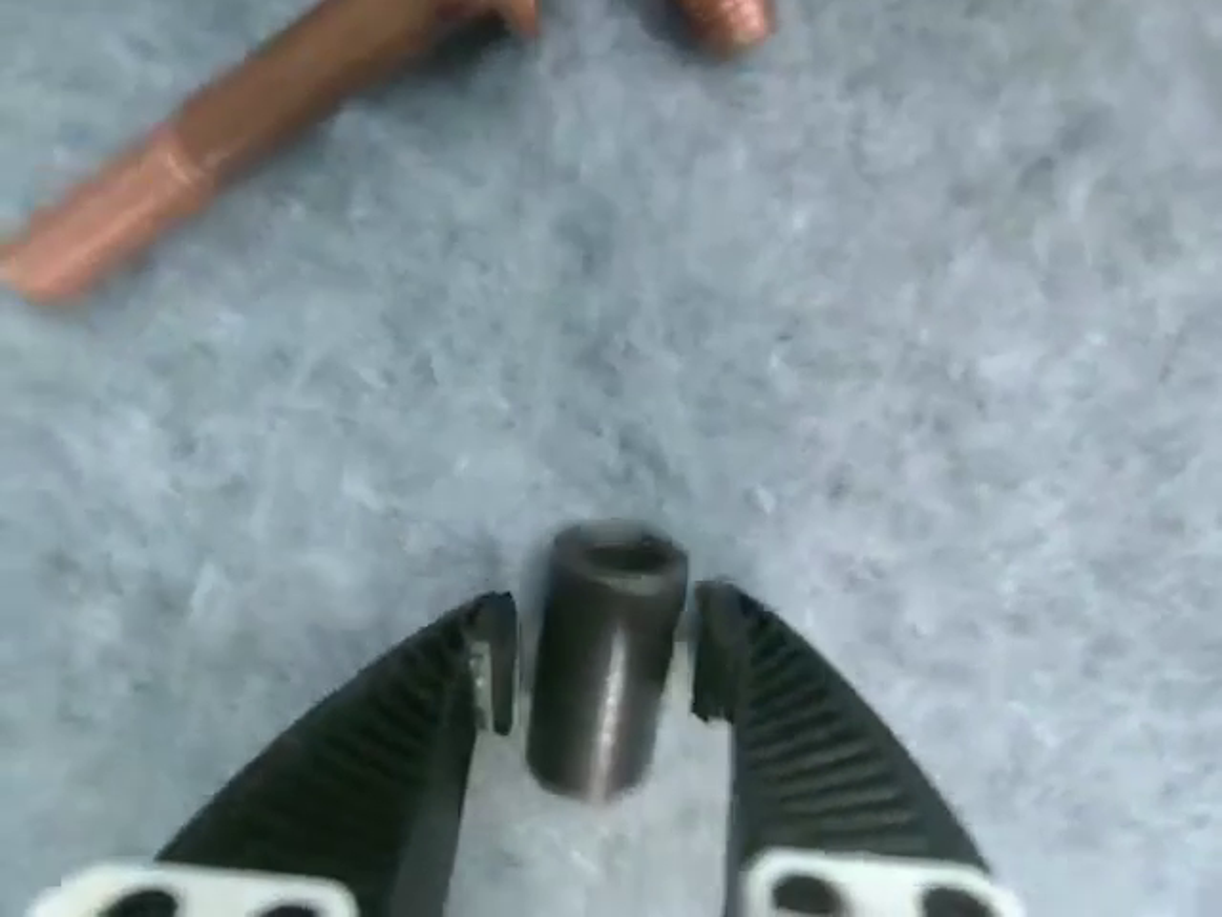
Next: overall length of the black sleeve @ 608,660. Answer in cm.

3.7 cm

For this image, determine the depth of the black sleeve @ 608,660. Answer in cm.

10.7 cm

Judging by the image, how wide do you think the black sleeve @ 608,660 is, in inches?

0.7 in

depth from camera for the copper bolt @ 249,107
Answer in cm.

8.8 cm

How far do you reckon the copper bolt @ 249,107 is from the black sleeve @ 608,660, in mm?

73 mm

